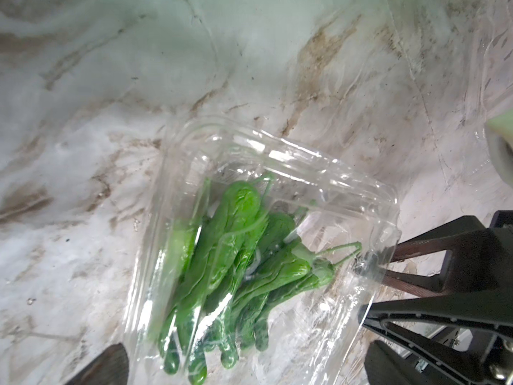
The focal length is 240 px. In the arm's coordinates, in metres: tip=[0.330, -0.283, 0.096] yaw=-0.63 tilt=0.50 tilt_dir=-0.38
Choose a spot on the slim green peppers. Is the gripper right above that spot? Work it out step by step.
Slim green peppers: at (228, 254)
Spot straight below the gripper: (211, 288)
Error right in the image ≈ 0.010 m
Error up in the image ≈ 0.016 m
Image right, in the arm's axes = (cos(yaw), sin(yaw)) = (cos(-0.63), sin(-0.63)) = (0.808, -0.589)
Image up, in the arm's axes = (-sin(yaw), cos(yaw)) = (0.589, 0.808)
Move = error right * image right + error up * image up = 0.010 * (0.808, -0.589) + 0.016 * (0.589, 0.808) = (0.018, 0.007) m
Target = tip + move = (0.330, -0.283) + (0.018, 0.007) = (0.348, -0.276) m
Distance to move = sqrt(0.018^2 + 0.007^2) = 0.019 m
Lined up (within 0.02 m)? 0.019 < 0.02, so yes
